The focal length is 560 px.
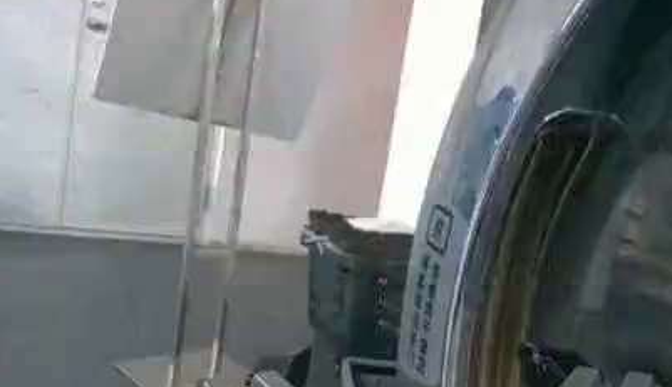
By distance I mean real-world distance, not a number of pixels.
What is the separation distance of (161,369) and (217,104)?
2.254ft

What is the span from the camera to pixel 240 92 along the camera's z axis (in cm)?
138.2

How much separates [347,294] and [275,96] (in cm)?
54.2

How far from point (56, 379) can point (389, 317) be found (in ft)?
2.726

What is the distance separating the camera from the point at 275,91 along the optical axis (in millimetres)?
1450

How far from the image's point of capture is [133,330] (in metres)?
1.733

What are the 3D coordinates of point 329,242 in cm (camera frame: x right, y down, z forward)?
(-1.4, 13.5, 153.5)

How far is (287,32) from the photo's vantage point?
1416 millimetres

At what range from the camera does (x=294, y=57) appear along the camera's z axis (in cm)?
144.8

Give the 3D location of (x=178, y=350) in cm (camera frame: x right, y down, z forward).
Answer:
(-36.8, 37.3, 133.3)

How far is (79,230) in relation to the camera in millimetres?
2868

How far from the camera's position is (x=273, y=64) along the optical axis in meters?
1.422

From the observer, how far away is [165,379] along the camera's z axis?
1394 millimetres

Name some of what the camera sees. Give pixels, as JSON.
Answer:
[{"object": "metal sign stand", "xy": [211, 161]}]
